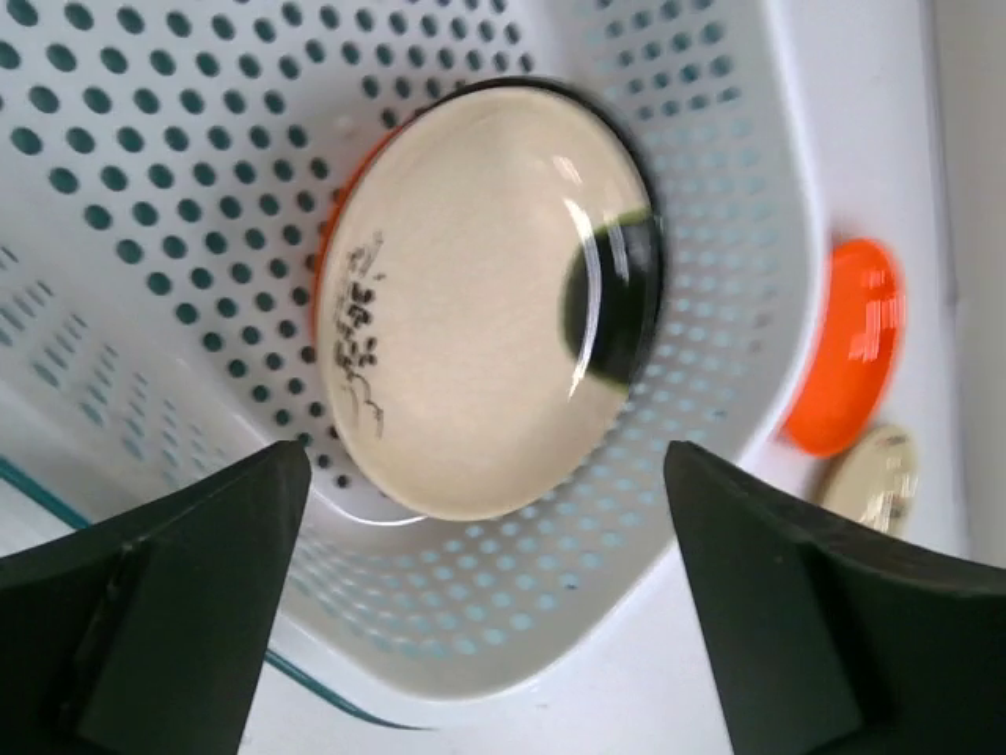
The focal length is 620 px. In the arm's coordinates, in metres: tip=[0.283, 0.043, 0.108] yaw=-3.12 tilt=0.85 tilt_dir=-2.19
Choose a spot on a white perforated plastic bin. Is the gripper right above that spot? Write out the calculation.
White perforated plastic bin: pixel (183, 137)
Going straight down, the gripper lands at: (357, 387)
Offset right in the picture ≈ -0.044 m
Offset up in the picture ≈ 0.082 m
Picture right, in the arm's axes = (cos(yaw), sin(yaw)) = (cos(-3.12), sin(-3.12)) = (-1.000, -0.022)
Picture up, in the arm's axes = (-sin(yaw), cos(yaw)) = (0.022, -1.000)
Move = offset right × picture right + offset up × picture up = -0.044 × (-1.000, -0.022) + 0.082 × (0.022, -1.000) = (0.046, -0.081) m
Goal = tip + move = (0.283, 0.043) + (0.046, -0.081) = (0.329, -0.038) m
Length of the move = √(0.046² + (-0.081)²) = 0.093 m
Lined up (within 0.02 m)? 0.093 ≥ 0.02, so no
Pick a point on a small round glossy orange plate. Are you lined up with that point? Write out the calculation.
Small round glossy orange plate: pixel (865, 318)
Going straight down, the gripper lands at: (357, 387)
Offset right in the picture ≈ 0.380 m
Offset up in the picture ≈ -0.008 m (as if seen from straight overhead; perspective puts the point's pixel above the landing spot)
Picture right, in the arm's axes = (cos(yaw), sin(yaw)) = (cos(-3.12), sin(-3.12)) = (-1.000, -0.022)
Picture up, in the arm's axes = (-sin(yaw), cos(yaw)) = (0.022, -1.000)
Move = offset right × picture right + offset up × picture up = 0.380 × (-1.000, -0.022) + (-0.008) × (0.022, -1.000) = (-0.380, 0.000) m
Goal = tip + move = (0.283, 0.043) + (-0.380, 0.000) = (-0.097, 0.043) m
Length of the move = √((-0.380)² + 0.000²) = 0.380 m
Lined up (within 0.02 m)? 0.380 ≥ 0.02, so no
